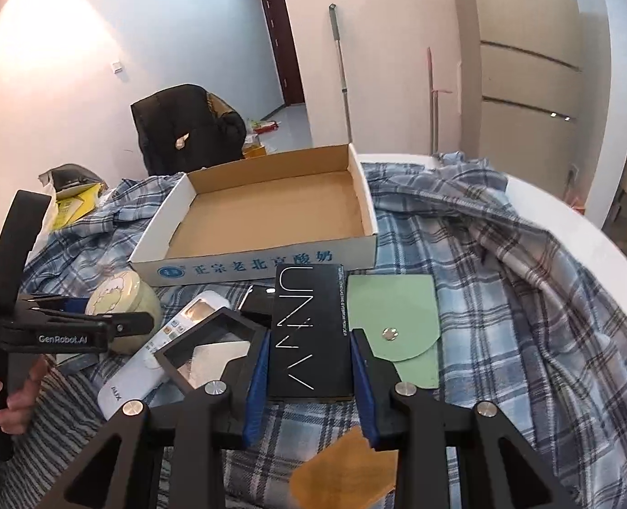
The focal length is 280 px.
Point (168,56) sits 1.740 m from the camera.
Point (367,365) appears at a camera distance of 0.090 m.
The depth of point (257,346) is 0.101 m.
